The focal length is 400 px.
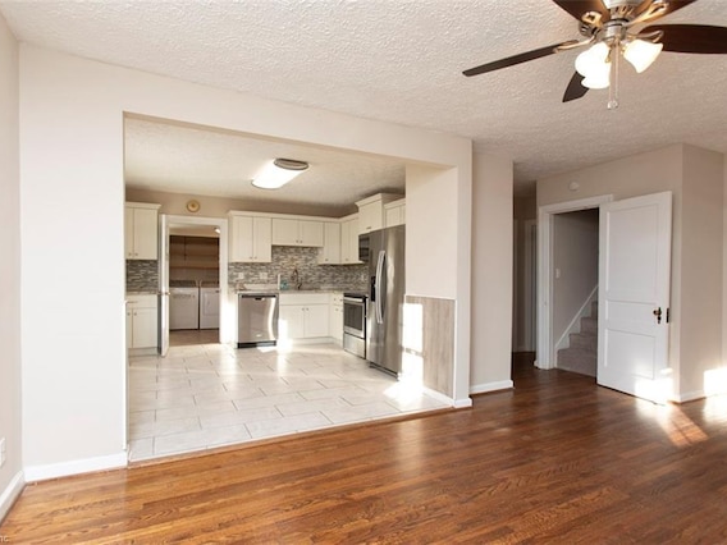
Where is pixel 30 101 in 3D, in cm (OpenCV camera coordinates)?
(-185, -95, 226)

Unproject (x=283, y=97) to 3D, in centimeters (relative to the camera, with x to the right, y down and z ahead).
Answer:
(-56, -123, 281)

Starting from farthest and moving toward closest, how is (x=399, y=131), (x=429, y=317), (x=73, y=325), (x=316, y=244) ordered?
(x=316, y=244) > (x=429, y=317) > (x=399, y=131) > (x=73, y=325)

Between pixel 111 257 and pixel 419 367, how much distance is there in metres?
2.93

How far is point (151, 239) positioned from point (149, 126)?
2959mm

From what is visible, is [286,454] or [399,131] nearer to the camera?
[286,454]

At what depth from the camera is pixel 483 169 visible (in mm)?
4139

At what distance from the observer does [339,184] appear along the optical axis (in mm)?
5540

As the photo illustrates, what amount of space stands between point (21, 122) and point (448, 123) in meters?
2.82

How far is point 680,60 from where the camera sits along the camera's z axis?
228 centimetres

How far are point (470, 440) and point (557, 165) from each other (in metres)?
3.25

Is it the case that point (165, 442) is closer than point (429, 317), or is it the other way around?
point (165, 442)

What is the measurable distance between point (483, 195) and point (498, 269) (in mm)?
812

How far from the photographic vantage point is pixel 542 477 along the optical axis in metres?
2.33

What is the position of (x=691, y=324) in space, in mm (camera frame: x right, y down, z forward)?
(3154, 497, 3716)

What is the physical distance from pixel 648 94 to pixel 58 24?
3.59 meters

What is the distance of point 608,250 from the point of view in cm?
417

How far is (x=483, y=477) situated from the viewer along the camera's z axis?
2.34 metres

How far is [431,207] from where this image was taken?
156 inches

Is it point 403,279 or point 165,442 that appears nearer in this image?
point 165,442

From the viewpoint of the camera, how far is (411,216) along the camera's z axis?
4.26 m

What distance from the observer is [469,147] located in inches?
144

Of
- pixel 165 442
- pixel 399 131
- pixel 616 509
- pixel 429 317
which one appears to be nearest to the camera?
pixel 616 509
